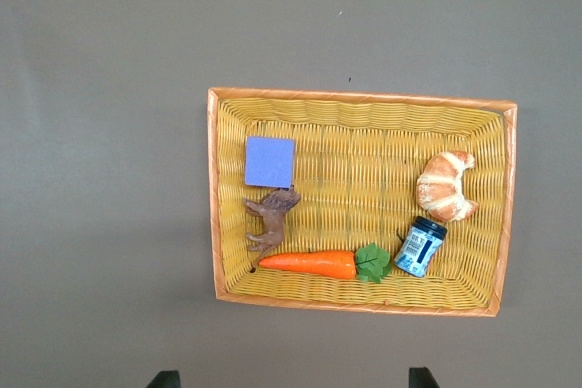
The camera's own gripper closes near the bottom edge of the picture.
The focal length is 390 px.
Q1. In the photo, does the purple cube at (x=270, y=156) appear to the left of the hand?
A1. yes

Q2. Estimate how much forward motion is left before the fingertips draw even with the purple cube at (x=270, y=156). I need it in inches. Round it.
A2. 14 in

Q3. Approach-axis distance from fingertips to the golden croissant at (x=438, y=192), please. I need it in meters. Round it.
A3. 0.36 m

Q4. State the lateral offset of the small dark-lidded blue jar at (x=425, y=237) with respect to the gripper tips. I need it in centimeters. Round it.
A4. right by 15 cm

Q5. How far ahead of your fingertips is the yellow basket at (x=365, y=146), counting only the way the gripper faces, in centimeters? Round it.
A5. 40 cm

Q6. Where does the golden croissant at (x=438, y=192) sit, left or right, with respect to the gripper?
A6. right

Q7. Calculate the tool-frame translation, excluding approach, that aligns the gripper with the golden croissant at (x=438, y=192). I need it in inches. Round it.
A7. right by 7 in and up by 3 in

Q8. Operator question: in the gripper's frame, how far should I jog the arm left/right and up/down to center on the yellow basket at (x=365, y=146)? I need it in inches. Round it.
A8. right by 3 in and up by 5 in

